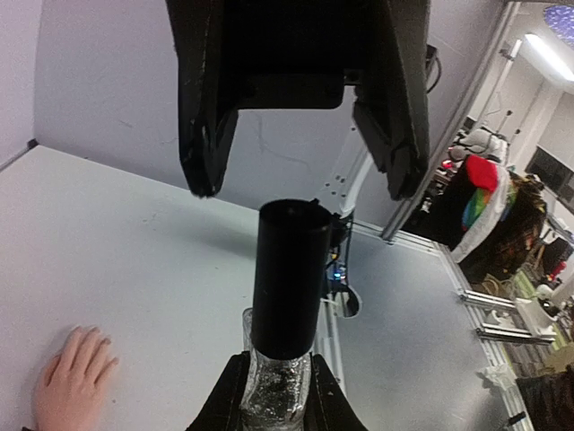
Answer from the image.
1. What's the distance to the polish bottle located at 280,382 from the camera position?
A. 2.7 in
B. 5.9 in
A
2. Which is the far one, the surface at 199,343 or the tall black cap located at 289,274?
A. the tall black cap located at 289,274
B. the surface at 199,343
B
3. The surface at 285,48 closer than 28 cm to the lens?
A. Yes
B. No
A
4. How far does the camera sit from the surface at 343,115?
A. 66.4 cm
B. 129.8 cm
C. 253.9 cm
A
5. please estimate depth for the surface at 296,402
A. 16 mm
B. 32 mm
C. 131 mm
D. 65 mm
D
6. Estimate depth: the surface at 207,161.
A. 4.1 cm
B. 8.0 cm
B
